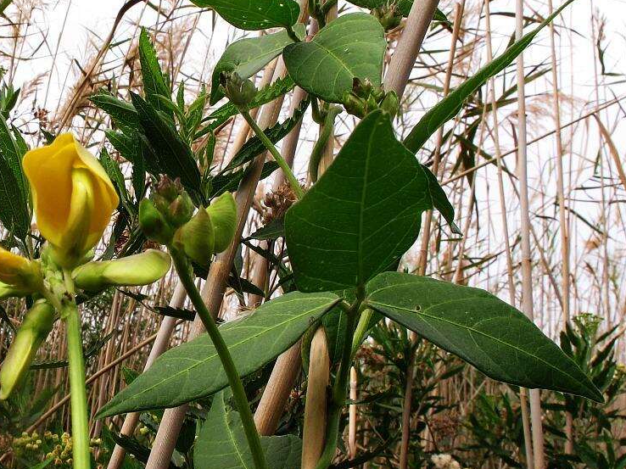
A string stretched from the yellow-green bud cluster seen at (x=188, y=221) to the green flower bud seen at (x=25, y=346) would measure 47 millimeters.
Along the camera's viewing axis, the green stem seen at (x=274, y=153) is 299 millimeters out.
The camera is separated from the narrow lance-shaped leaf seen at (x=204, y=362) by 257 millimeters.
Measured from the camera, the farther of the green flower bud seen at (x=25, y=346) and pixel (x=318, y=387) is pixel (x=318, y=387).
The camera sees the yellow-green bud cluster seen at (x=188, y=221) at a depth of 236 millimeters.
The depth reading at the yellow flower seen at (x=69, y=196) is 227 millimeters.
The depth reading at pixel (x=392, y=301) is 259 millimeters.
